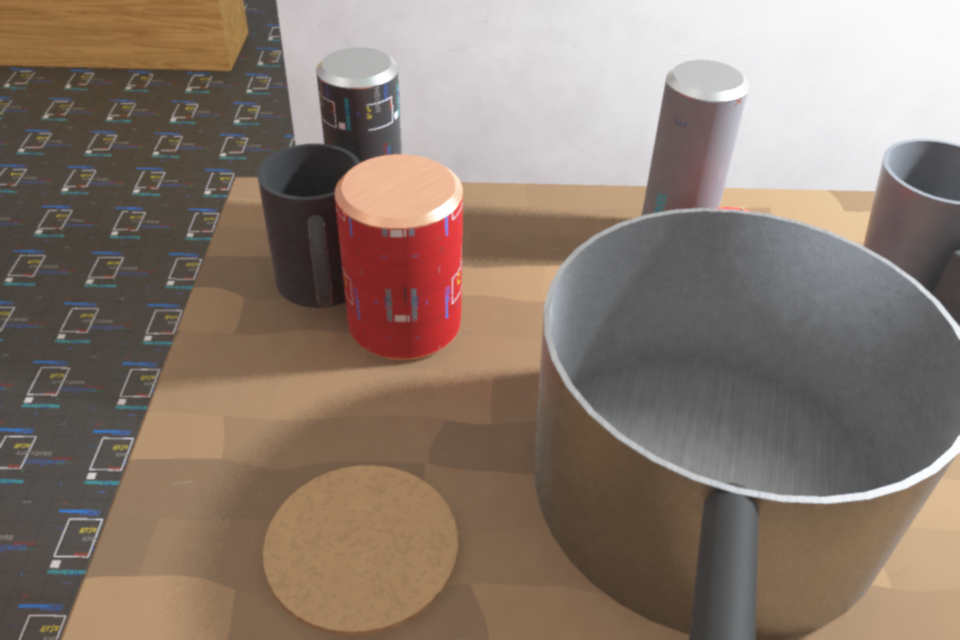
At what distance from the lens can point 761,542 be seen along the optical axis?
0.367m

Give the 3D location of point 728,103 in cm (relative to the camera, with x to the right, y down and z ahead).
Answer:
(15.7, -13.6, 55.8)

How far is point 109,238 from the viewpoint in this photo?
6.254ft

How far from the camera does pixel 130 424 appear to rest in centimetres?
152.1

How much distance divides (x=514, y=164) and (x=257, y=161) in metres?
1.275

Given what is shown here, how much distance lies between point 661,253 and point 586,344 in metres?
0.068

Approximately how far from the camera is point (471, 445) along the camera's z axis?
0.512 m

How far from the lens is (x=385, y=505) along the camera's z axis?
1.556 feet

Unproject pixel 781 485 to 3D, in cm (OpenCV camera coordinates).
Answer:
(16.7, 9.2, 49.1)

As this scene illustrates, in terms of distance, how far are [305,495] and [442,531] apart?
78 millimetres

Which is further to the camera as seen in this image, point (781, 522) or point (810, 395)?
point (810, 395)

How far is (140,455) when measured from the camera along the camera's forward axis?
0.501 m

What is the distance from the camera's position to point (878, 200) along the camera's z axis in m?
0.585

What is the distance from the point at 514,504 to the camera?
48.2 centimetres

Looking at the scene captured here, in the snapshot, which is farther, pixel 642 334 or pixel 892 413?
pixel 642 334

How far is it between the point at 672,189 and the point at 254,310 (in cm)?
29.5
